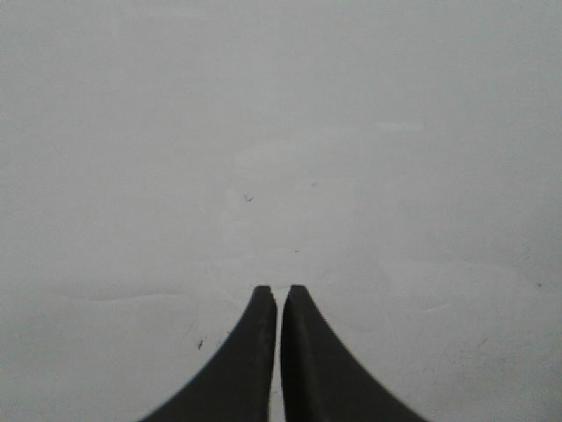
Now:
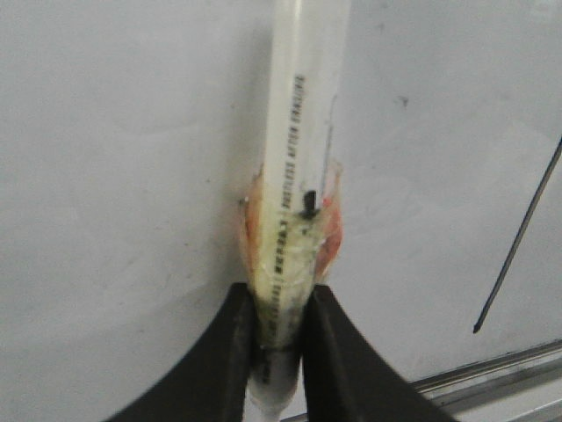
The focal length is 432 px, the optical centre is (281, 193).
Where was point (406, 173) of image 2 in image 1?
[540, 316]
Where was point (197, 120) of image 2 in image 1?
[444, 303]
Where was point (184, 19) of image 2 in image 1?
[445, 267]
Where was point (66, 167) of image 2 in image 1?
[392, 326]
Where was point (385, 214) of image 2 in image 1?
[528, 338]
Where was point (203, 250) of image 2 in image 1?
[438, 359]
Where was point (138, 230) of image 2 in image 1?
[413, 351]
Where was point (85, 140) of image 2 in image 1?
[401, 315]
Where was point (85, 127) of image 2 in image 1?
[402, 310]
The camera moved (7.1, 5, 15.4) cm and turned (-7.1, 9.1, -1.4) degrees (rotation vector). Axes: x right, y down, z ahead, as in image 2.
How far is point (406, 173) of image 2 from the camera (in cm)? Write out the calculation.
Match in image 1: (540, 316)
Lens distortion: small
With the camera's turn undone = (540, 316) rotated by (7.1, -9.1, 1.4) degrees = (447, 258)
Disparity in y = 258 − 173 = 85 px
Pixels from centre = 258 − 193 = 65 px
Depth = (focal length × move down − pixels from centre × move ahead) / disparity = (432 × 5 − 65 × 15.4) / 85 = (2160 − 1001) / 85 = 1159 / 85 = 13.6 cm
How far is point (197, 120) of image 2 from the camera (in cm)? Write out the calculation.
Match in image 1: (444, 303)
Lens distortion: small
With the camera's turn undone = (444, 303) rotated by (7.1, -9.1, 1.4) degrees = (365, 247)
Disparity in x = 365 − 197 = 168 px
Pixels from centre = 365 − 281 = 84 px
Depth = (focal length × move right − pixels from centre × move ahead) / disparity = (432 × 7.1 − 84 × 15.4) / 168 = (3067.2 − 1293.6) / 168 = 1773.6 / 168 = 10.6 cm
